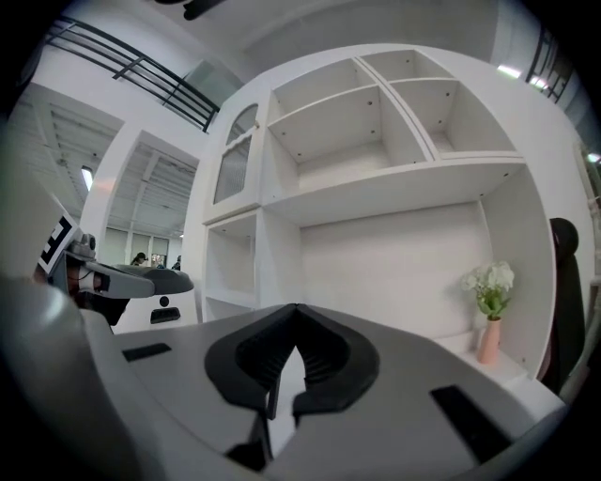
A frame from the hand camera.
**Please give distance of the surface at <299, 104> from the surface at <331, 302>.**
about 36.9 inches

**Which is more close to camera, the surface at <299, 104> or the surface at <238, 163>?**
the surface at <238, 163>

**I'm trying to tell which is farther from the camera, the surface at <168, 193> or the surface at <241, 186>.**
the surface at <168, 193>

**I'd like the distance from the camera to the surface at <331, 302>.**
about 18.7 inches

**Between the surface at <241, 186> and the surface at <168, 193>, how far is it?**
about 128.0 inches

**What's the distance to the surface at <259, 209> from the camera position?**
about 14.4 inches

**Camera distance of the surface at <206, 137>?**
about 60.9 inches

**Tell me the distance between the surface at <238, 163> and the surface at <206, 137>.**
about 75.3 inches

